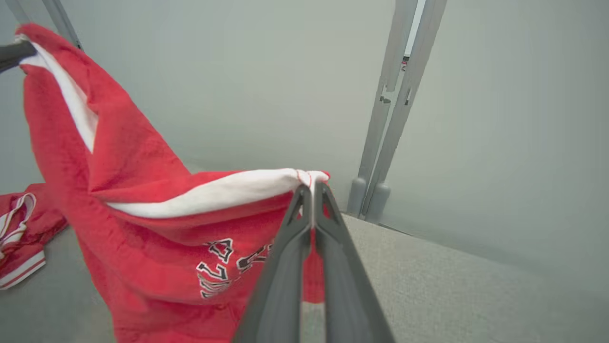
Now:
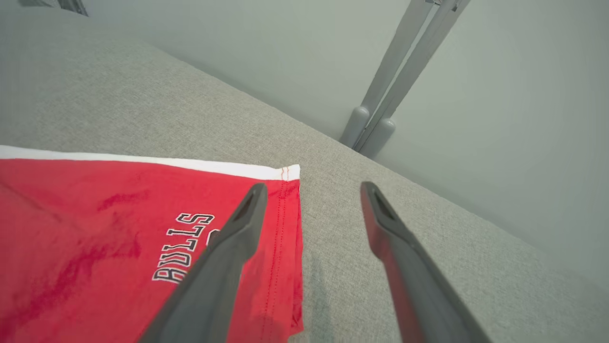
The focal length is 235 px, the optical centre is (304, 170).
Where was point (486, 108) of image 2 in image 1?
[456, 163]
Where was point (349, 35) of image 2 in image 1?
[336, 131]
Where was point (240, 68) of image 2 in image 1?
[256, 164]
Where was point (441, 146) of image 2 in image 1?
[433, 199]
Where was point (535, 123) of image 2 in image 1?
[500, 167]
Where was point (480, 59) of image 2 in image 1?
[436, 131]
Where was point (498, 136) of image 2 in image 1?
[476, 182]
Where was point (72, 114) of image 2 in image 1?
hidden
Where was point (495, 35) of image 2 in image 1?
[441, 114]
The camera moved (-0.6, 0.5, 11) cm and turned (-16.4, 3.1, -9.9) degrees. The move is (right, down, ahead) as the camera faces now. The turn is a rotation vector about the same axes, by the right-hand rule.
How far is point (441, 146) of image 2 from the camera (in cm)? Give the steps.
Same point in image 1: (433, 199)
Lens distortion: small
Corrected for the turn = (433, 199) rotated by (16.4, -3.1, 9.9) degrees = (415, 152)
Disparity in x = 415 − 441 = -26 px
Pixels from centre = 415 − 304 = 111 px
Depth = (focal length × move right − pixels from centre × move ahead) ÷ disparity = (235 × (-0.6) − 111 × 11) ÷ (-26) = (-141 − 1221) ÷ (-26) = -1362 ÷ (-26) = 52.4 cm
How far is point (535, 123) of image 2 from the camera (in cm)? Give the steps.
Same point in image 1: (500, 167)
Lens distortion: too large to triangulate
Depth by eye ≈ 41.0 cm
